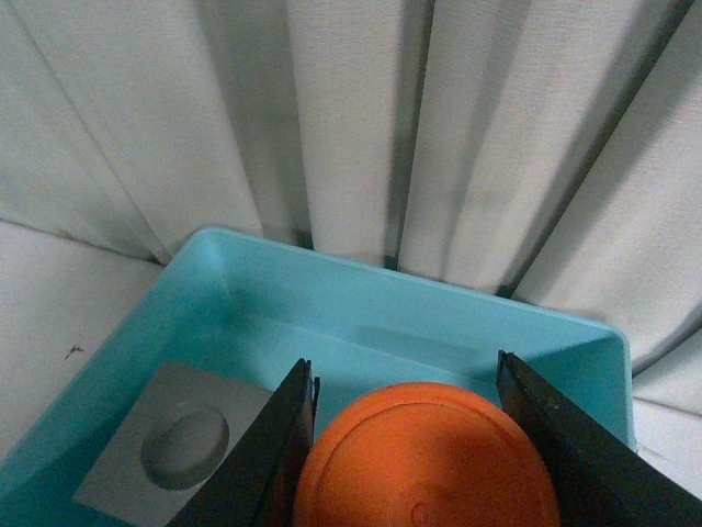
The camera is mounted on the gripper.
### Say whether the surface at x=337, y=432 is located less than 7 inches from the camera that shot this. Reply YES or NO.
YES

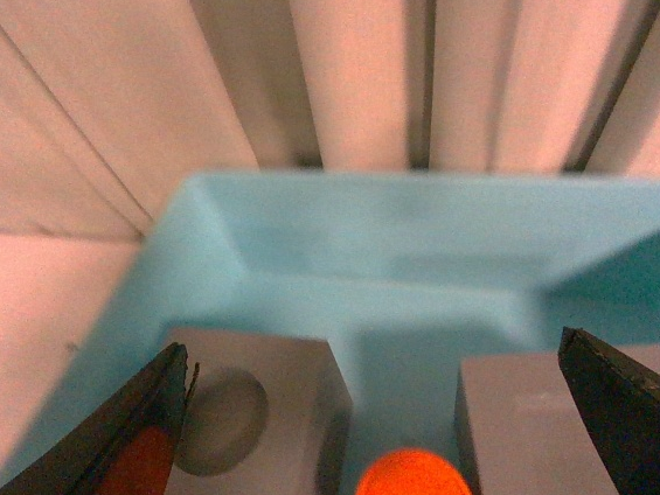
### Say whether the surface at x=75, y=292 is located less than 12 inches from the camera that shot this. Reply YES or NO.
NO

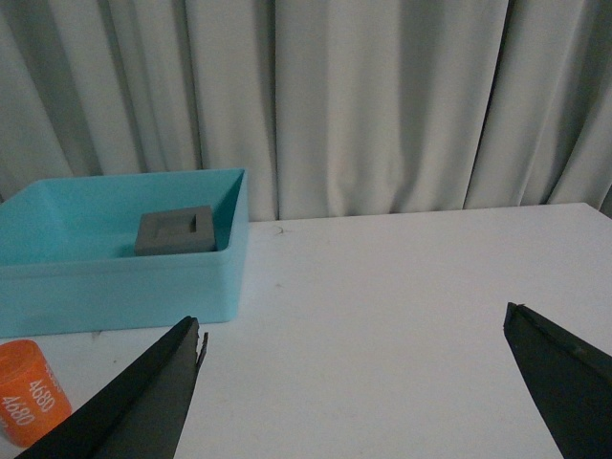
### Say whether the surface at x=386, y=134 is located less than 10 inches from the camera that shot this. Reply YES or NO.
NO

